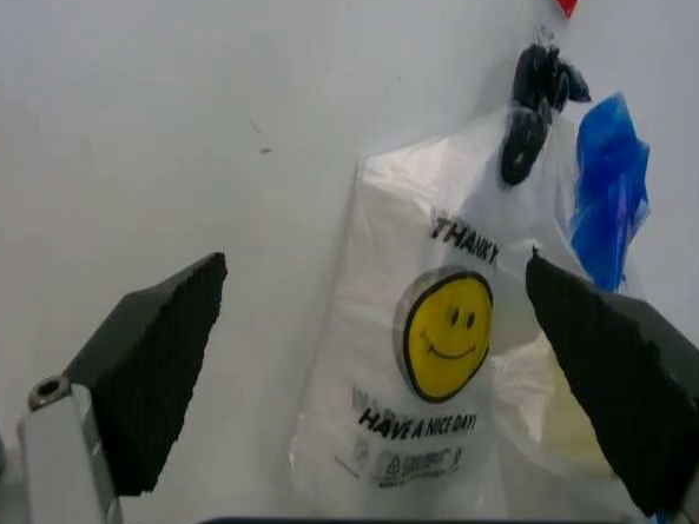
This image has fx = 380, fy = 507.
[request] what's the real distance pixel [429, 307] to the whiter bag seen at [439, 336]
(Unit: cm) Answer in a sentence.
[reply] From pixel [429, 307] to the whiter bag seen at [439, 336] it is 3.0cm.
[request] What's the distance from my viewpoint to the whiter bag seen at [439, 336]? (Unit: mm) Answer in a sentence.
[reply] The z-distance from the camera to the whiter bag seen at [439, 336] is 402mm.
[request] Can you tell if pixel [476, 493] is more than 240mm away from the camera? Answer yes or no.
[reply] Yes
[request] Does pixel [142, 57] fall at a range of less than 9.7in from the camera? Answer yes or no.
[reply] No
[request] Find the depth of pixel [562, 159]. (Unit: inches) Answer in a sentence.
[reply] From where the picture was taken, pixel [562, 159] is about 17.9in away.
